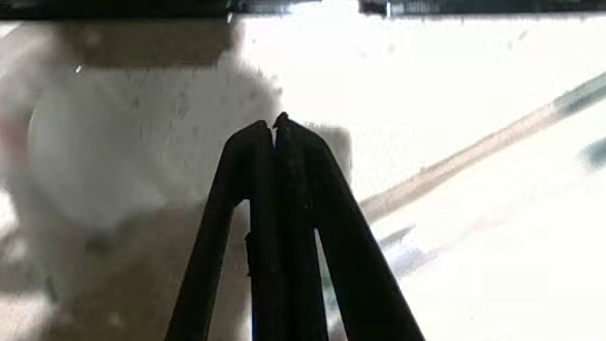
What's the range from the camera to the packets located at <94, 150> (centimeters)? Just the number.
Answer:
23.4
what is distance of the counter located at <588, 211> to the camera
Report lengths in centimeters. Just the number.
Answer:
26.3
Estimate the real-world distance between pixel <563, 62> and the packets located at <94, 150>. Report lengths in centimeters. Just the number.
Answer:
16.9
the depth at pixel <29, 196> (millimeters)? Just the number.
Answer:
227
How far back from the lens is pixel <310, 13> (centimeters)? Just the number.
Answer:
23.9
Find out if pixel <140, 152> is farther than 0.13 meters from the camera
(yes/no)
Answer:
Yes.
